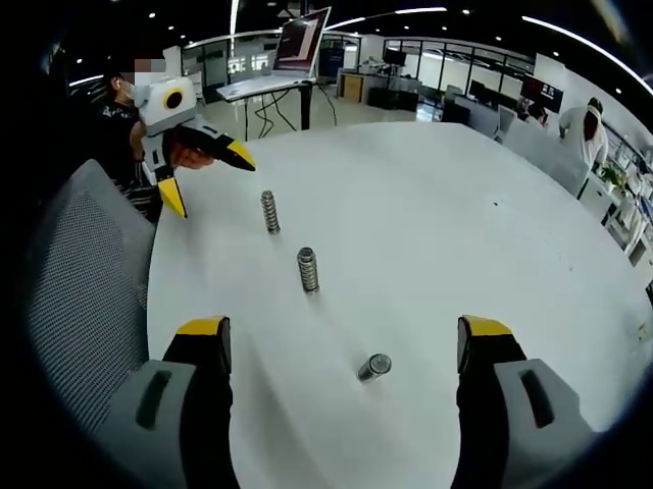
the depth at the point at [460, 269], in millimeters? 250 mm.
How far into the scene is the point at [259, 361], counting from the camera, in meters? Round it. 0.16 m.
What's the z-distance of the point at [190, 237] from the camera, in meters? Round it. 0.27 m.
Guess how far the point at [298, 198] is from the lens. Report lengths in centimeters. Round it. 35 cm.
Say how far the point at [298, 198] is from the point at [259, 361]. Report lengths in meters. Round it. 0.26 m.
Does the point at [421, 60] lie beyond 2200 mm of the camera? Yes.
